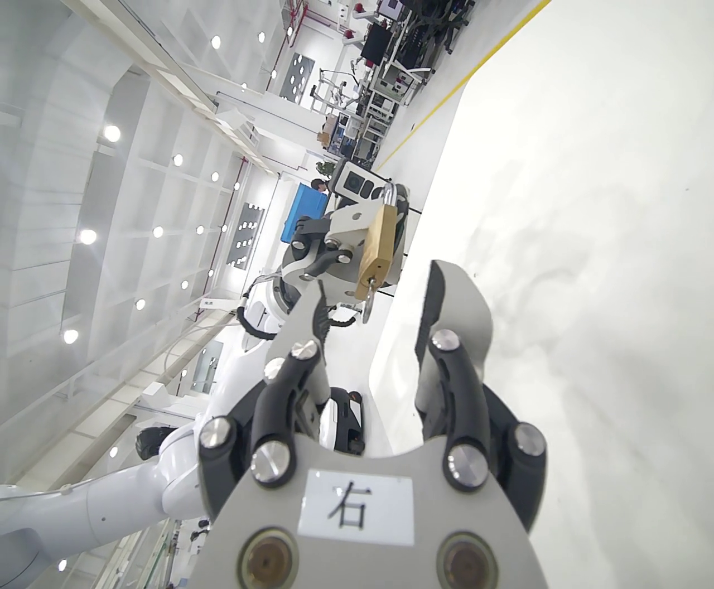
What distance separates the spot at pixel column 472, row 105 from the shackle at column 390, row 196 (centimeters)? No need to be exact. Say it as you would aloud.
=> thirty-eight centimetres
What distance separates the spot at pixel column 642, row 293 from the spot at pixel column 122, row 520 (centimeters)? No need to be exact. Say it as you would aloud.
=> sixty centimetres
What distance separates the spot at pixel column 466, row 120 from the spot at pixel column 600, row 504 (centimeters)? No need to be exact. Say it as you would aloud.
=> forty-seven centimetres
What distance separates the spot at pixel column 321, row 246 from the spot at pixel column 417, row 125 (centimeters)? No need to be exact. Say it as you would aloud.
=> four hundred nine centimetres
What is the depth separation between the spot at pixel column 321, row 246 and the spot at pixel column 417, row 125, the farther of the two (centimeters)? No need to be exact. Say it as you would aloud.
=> three hundred forty-one centimetres
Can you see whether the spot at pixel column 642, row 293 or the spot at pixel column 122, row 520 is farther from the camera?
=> the spot at pixel column 122, row 520
